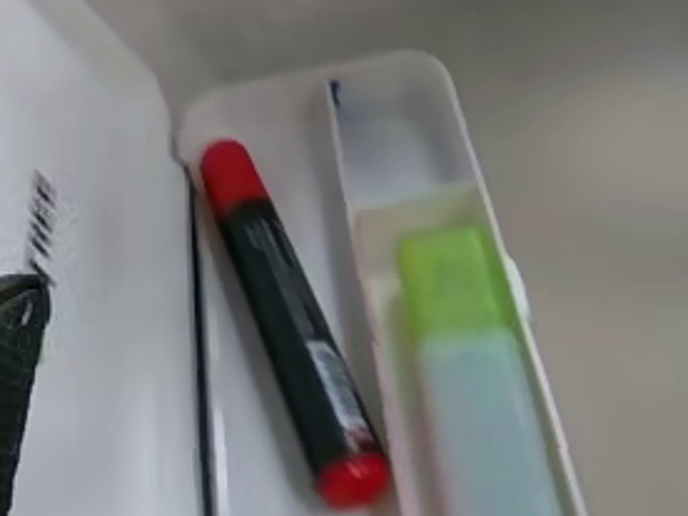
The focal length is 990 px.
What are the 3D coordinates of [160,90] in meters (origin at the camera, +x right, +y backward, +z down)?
(-0.054, -0.286, -0.049)

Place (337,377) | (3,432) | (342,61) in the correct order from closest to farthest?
(3,432)
(337,377)
(342,61)

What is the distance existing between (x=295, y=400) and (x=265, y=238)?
1.86 inches

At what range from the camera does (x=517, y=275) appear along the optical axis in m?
0.237

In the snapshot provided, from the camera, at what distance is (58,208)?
0.210 meters

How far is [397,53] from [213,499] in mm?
143

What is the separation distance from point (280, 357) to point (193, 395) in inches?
0.95

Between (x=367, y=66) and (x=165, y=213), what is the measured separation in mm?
77

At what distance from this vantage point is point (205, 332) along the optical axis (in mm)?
246

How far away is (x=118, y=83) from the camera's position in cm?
26.3

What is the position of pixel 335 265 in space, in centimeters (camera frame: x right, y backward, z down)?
(-0.2, -25.5, 0.2)

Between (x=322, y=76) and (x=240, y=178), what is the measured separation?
4.7cm

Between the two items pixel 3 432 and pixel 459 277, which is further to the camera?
pixel 459 277

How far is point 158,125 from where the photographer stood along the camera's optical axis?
0.908 feet

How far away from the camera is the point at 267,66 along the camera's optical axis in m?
0.313

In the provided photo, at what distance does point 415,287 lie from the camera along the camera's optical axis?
0.777 ft

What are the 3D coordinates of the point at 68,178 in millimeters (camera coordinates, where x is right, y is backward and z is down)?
(-62, -219, -18)

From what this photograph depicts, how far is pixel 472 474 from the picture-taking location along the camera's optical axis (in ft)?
0.680

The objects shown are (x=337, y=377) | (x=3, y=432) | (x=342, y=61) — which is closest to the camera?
(x=3, y=432)

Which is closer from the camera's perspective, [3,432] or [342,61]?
[3,432]

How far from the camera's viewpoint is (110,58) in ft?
0.866
